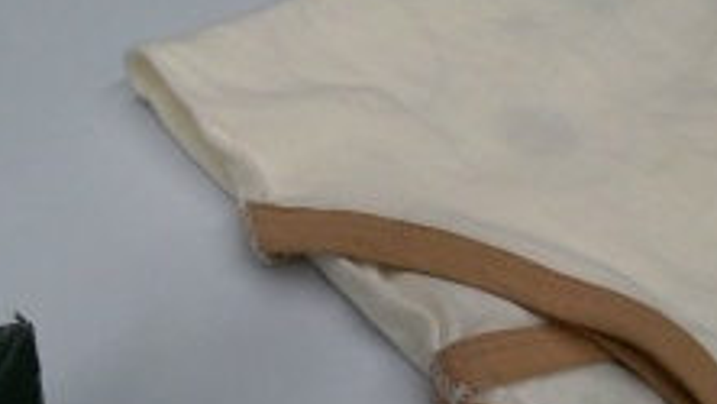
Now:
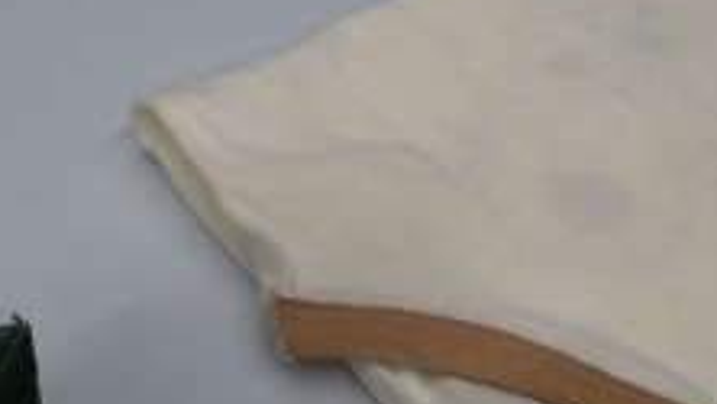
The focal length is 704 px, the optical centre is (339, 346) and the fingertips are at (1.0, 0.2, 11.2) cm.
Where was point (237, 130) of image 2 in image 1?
[217, 72]
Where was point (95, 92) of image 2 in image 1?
[85, 54]
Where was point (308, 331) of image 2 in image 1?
[278, 229]
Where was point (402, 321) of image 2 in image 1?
[362, 223]
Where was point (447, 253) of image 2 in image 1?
[405, 171]
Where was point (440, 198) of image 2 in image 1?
[400, 128]
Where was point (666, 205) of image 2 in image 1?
[610, 135]
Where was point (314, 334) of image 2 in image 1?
[283, 232]
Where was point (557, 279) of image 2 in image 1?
[506, 194]
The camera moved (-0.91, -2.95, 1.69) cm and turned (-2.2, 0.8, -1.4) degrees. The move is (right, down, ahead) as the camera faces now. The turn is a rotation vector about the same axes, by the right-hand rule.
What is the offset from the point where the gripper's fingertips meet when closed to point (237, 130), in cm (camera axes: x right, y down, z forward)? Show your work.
In image 1: (217, 72)
Lens distortion: small
Corrected for the turn = (217, 72) rotated by (2.2, -0.8, 1.4) degrees = (212, 37)
Shift in y = 37 - 130 = -93 px
Pixels from centre = 37 - 346 = -309 px
Depth = (focal length * move down - pixels from centre * move ahead) / shift = (704 * (-2.95) - (-309) * 1.69) / (-93) = (-2076.8 - (-522.21)) / (-93) = -1554.59 / (-93) = 16.7 cm
Right of the camera = (x - centre x) * depth / focal length = (237 - 339) * 16.7 / 704 = -2.4 cm
Down from the camera = (y - centre y) * depth / focal length = (130 - 346) * 16.7 / 704 = -5.1 cm
From the fingertips = (right, down, depth) - fingertips = (-2.4, -5.1, 16.7) - (1.0, 0.2, 11.2) = (-3.4, -5.3, 5.5) cm
Is that point where the fingertips would close? no
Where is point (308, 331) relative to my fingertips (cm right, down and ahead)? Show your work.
In image 1: (278, 229)
Lens distortion: small
Corrected for the turn = (278, 229) rotated by (2.2, -0.8, 1.4) degrees = (271, 199)
Shift in y = 199 - 331 = -132 px
Pixels from centre = 199 - 346 = -147 px
Depth = (focal length * move down - pixels from centre * move ahead) / shift = (704 * (-2.95) - (-147) * 1.69) / (-132) = (-2076.8 - (-248.43)) / (-132) = -1828.37 / (-132) = 13.9 cm
Right of the camera = (x - centre x) * depth / focal length = (308 - 339) * 13.9 / 704 = -0.6 cm
Down from the camera = (y - centre y) * depth / focal length = (331 - 346) * 13.9 / 704 = -0.3 cm
From the fingertips = (right, down, depth) - fingertips = (-0.6, -0.3, 13.9) - (1.0, 0.2, 11.2) = (-1.6, -0.5, 2.7) cm
Is that point where the fingertips would close? no
